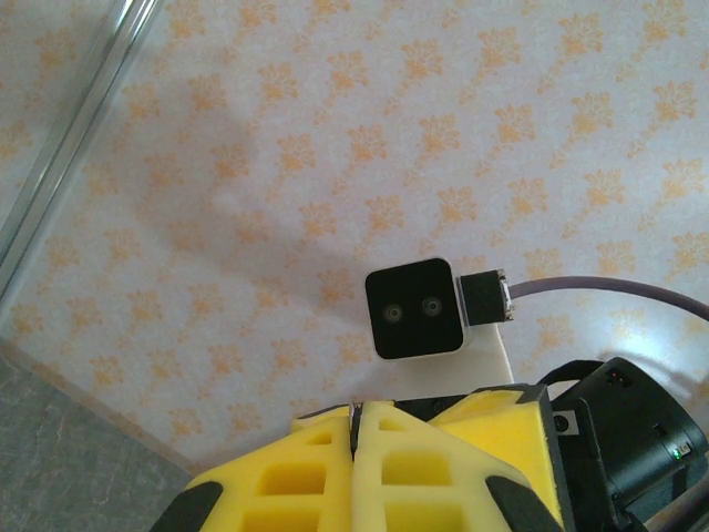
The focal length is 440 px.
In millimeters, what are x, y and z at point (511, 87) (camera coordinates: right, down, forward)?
(203, -226, 543)

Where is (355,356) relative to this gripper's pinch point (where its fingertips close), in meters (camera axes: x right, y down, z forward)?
(0.007, 0.093, 0.532)

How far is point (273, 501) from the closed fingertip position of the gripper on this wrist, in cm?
3.7

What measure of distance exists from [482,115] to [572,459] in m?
0.485

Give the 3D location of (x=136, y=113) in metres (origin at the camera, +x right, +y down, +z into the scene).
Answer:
(-0.287, -0.208, 0.586)

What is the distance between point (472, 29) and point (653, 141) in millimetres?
266

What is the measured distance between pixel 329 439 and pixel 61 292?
70.5cm

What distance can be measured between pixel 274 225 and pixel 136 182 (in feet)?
0.662

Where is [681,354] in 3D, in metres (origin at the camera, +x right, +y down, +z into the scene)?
(0.454, 0.119, 0.589)

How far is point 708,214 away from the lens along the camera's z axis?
551 mm

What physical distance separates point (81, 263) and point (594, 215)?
0.717 m

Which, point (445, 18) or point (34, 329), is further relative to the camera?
point (34, 329)

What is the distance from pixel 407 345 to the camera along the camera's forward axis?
194mm

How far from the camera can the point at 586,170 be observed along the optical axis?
0.554m

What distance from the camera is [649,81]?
0.527 meters

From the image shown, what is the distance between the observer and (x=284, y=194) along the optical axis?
593 mm

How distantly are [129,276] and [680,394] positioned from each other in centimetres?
79.7

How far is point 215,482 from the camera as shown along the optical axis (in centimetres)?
6.4

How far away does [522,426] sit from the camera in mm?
105

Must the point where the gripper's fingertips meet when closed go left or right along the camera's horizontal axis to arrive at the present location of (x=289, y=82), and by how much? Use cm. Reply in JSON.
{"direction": "left", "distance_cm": 7.9}

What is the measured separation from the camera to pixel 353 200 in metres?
0.587

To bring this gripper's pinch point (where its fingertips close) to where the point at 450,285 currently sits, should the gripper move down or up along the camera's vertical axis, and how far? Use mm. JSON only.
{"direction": "up", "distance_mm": 27}

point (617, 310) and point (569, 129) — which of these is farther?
point (617, 310)

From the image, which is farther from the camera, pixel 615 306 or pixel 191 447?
pixel 191 447

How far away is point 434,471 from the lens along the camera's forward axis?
71mm
